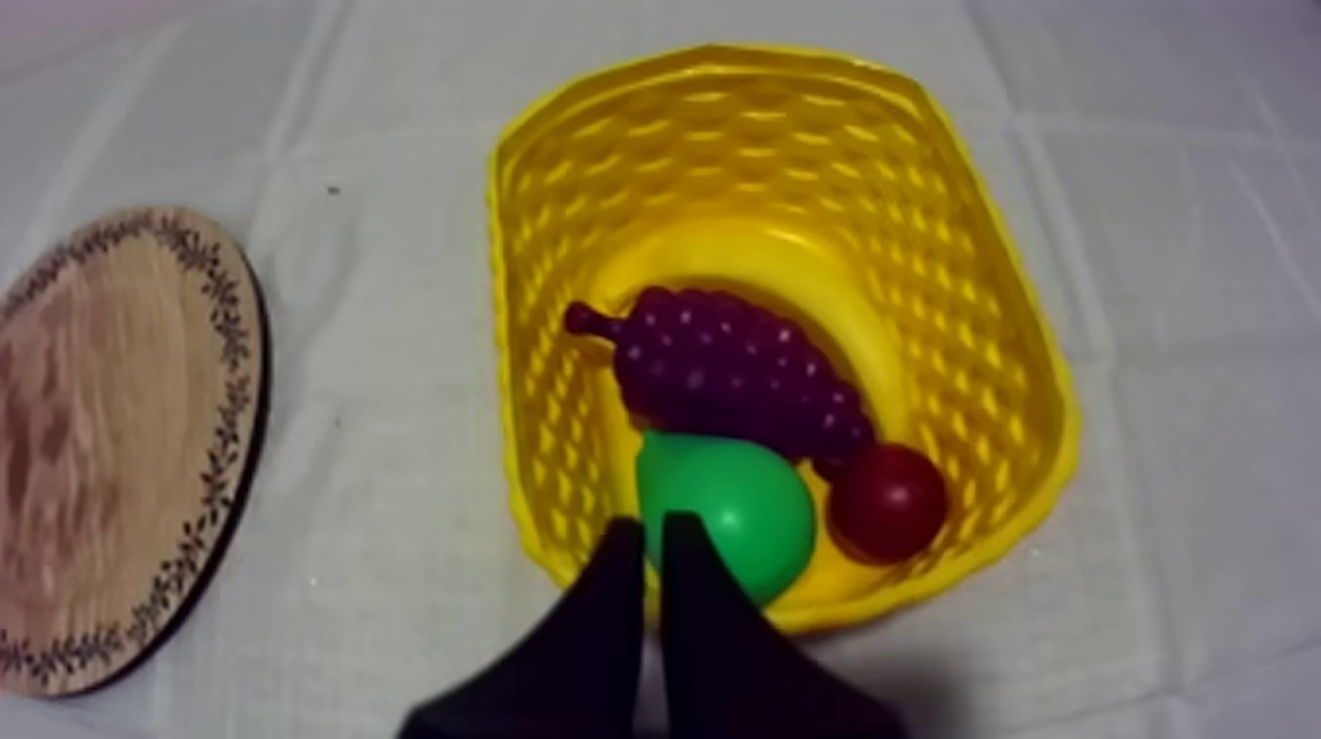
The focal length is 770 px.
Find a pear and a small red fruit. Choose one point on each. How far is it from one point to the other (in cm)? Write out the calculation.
Pear: at (744, 515), depth ~ 25.5 cm
Small red fruit: at (889, 500), depth ~ 27.1 cm
Offset in the image plane ~ 5.5 cm
Depth offset = 27.1 - 25.5 = 1.6 cm
Distance = sqrt(offset in the image plane**2 + depth offset**2) = sqrt(5.5**2 + 1.6**2) = 5.7 cm
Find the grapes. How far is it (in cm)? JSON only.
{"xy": [736, 370], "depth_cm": 27.8}
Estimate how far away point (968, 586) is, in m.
0.29
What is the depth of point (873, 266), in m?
0.34
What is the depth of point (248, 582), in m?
0.30
